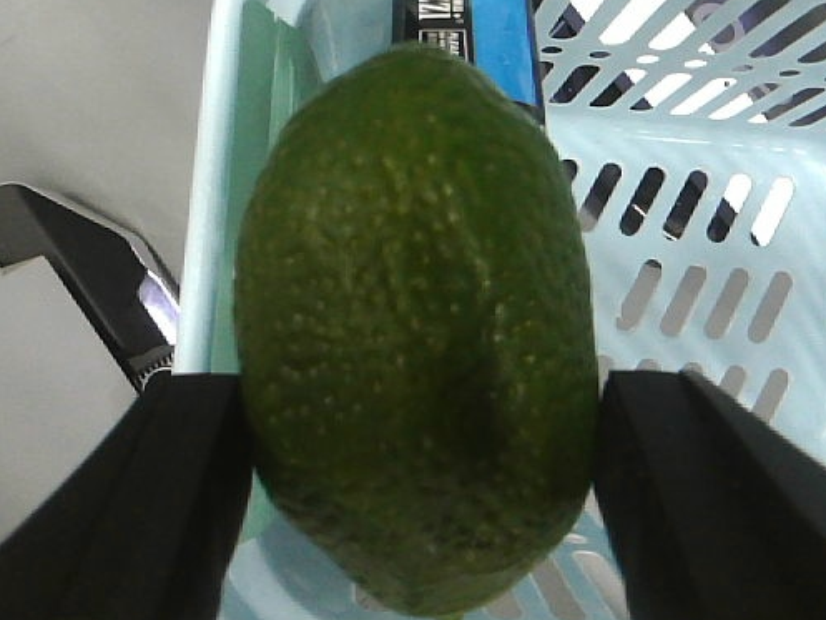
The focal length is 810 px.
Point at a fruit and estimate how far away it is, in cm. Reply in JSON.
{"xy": [414, 329], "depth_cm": 9.9}
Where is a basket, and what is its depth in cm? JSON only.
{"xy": [750, 118], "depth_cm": 34.0}
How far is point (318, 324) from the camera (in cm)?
10.2
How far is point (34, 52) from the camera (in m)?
1.004
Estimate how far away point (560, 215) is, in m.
0.114
